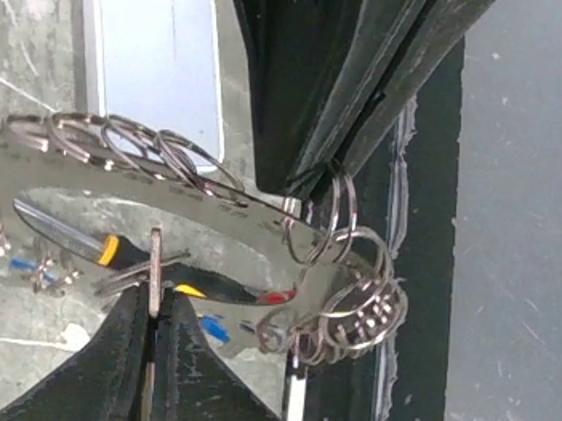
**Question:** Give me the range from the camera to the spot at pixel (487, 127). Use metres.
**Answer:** About 0.514 m.

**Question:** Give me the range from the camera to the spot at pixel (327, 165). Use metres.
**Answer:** About 0.135 m.

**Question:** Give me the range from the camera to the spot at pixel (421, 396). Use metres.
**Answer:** About 0.458 m.

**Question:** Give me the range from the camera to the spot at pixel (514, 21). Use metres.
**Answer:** About 0.539 m.

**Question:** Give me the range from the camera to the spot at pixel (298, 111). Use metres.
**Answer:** About 0.130 m.

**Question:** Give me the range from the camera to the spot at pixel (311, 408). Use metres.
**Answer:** About 0.418 m.

